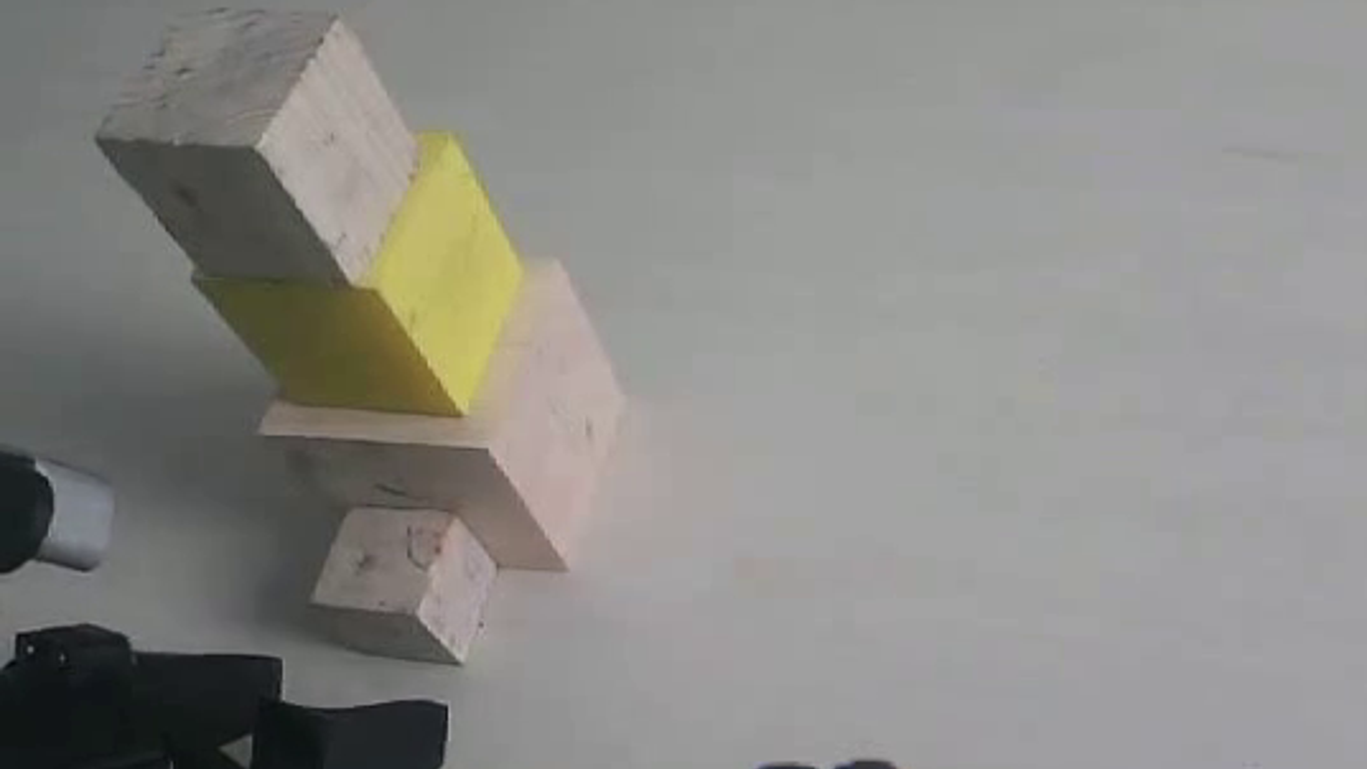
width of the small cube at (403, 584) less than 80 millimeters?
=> Yes
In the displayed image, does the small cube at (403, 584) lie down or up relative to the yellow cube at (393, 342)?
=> down
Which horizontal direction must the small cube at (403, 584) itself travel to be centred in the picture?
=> right
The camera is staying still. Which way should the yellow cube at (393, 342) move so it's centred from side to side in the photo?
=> right
